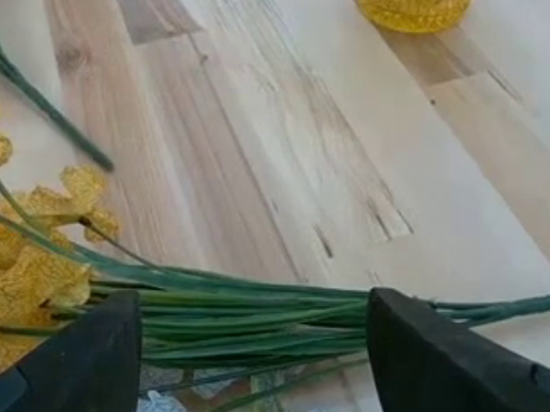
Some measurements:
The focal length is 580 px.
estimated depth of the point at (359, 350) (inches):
9
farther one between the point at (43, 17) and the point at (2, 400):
point at (43, 17)
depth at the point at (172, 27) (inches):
13
